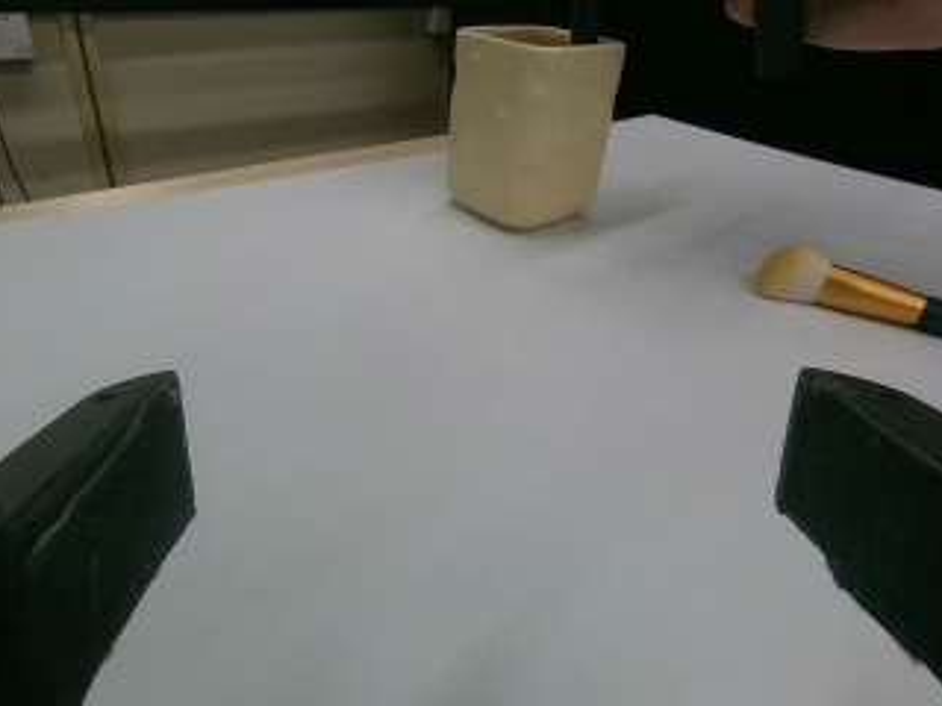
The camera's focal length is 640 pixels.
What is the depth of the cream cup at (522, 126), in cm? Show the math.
Physical size ≈ 9.6 cm
Edge pixels: (452, 120), (607, 135)
Size in pixels = √((607 - 452)² + (135 - 120)²) = 156 px
Depth = focal length × physical size / size in pixels = 640 × 9.6 / 156 = 39.4 cm
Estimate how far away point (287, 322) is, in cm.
30.3
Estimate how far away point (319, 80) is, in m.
1.636
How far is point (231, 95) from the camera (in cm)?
152.1
